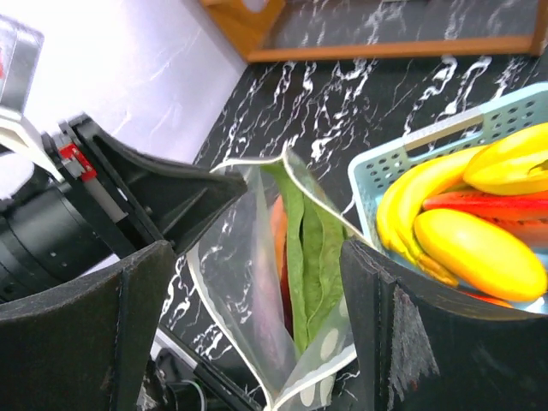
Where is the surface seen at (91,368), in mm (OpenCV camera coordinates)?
(-44, 39, 80)

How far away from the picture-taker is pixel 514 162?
28.3cm

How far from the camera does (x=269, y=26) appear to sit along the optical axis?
697 mm

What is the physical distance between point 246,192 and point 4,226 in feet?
0.501

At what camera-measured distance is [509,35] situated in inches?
17.26

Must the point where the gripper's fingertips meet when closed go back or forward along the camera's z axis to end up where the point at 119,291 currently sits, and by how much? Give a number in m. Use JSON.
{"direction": "back", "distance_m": 0.053}

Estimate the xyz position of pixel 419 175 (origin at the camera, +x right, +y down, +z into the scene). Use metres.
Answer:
(0.152, -0.035, 0.353)

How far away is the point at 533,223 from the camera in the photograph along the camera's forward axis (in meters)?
0.293

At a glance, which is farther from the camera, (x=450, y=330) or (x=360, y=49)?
(x=360, y=49)

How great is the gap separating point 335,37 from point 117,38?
36.7 cm

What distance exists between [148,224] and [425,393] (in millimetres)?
175

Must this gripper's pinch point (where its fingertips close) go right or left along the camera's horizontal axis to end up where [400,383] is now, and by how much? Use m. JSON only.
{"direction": "right", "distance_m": 0.041}

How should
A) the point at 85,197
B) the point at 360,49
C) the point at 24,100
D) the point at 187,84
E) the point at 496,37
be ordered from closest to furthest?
the point at 24,100
the point at 85,197
the point at 496,37
the point at 360,49
the point at 187,84

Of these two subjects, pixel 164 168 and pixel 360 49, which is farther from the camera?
pixel 360 49

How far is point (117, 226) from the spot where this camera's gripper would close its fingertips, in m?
0.091

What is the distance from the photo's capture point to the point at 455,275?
321 mm

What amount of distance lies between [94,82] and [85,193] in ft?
1.441

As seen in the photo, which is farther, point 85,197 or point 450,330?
point 85,197

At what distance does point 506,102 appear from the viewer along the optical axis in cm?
32.3

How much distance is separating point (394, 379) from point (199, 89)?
66.5 centimetres

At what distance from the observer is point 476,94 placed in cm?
43.0

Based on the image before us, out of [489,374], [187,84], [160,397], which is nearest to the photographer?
[489,374]

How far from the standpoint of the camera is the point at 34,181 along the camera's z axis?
18.9 cm

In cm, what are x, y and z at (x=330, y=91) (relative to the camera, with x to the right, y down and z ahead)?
(9.3, -19.5, 55.7)

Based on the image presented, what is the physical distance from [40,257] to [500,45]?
0.528 metres

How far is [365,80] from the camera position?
0.530 m

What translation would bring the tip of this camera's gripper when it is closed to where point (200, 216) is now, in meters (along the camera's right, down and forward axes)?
(-0.046, -0.011, 0.096)
